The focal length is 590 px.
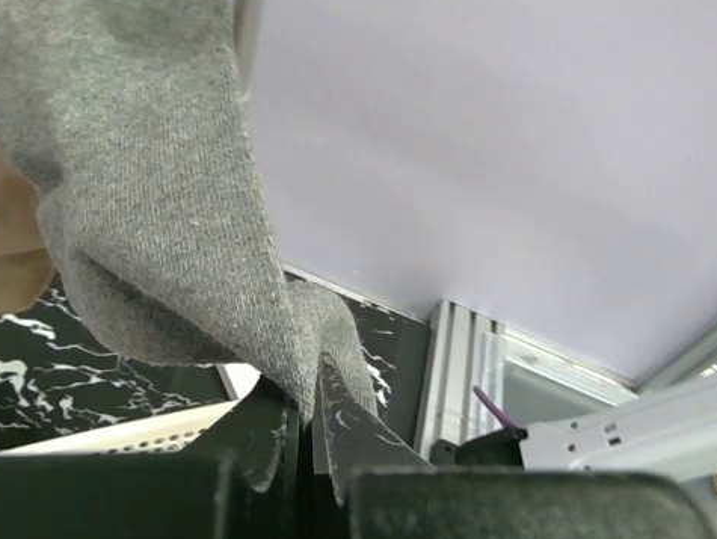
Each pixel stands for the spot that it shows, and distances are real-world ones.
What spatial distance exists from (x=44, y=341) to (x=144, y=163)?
0.482 meters

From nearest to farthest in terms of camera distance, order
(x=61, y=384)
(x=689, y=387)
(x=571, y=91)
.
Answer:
(x=689, y=387), (x=61, y=384), (x=571, y=91)

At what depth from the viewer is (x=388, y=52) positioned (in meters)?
0.585

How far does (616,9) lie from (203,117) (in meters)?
0.505

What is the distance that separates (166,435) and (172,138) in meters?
0.359

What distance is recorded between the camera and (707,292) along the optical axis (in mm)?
691

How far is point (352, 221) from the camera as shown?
725mm

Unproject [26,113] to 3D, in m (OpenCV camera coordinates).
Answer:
(-0.084, -0.039, 0.143)

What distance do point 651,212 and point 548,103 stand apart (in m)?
0.169

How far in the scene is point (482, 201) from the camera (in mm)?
674

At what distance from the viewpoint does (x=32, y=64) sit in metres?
0.142

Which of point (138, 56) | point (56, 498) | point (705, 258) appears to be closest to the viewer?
point (56, 498)

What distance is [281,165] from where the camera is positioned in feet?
2.272

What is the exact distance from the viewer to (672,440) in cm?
38.3

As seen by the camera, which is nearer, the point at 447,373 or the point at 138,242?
the point at 138,242

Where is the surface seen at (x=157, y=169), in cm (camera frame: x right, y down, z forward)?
(-4.4, -2.2, 12.7)

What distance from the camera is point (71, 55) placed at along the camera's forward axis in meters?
0.142

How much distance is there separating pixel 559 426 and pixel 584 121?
0.313 m

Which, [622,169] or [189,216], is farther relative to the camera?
[622,169]

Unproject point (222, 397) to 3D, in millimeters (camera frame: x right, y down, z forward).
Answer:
(-132, 125, 560)

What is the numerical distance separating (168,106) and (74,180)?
0.028 meters

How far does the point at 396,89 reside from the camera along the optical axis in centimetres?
60.8

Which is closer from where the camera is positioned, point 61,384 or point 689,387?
point 689,387
